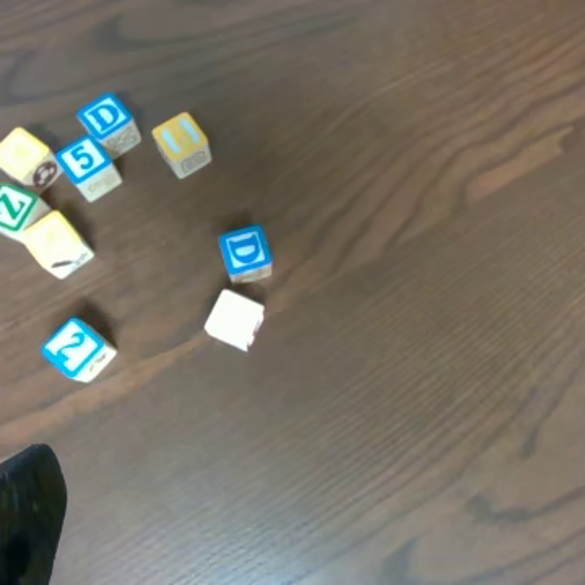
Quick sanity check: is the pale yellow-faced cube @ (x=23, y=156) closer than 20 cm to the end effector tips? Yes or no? No
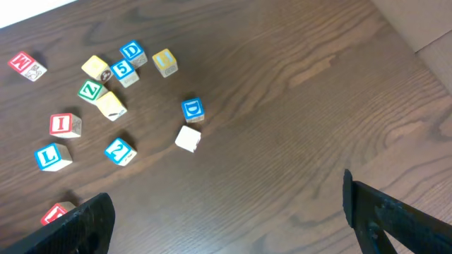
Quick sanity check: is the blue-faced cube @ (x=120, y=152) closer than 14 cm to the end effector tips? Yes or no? No
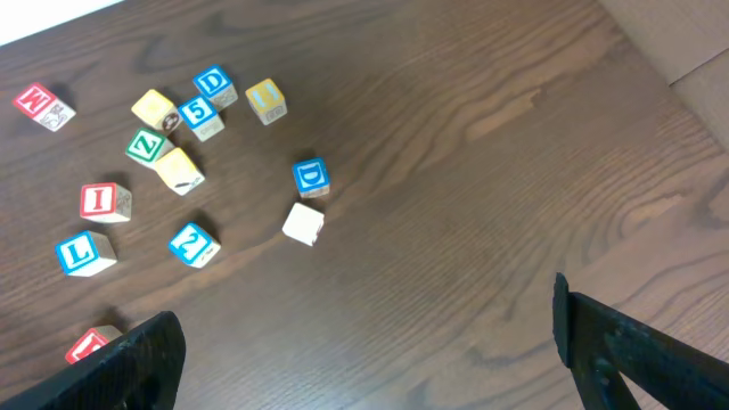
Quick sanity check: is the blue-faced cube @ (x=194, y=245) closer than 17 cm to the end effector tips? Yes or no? No
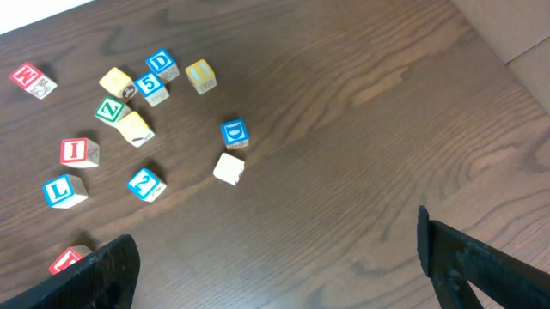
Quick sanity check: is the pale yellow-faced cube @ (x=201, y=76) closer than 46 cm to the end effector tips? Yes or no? Yes
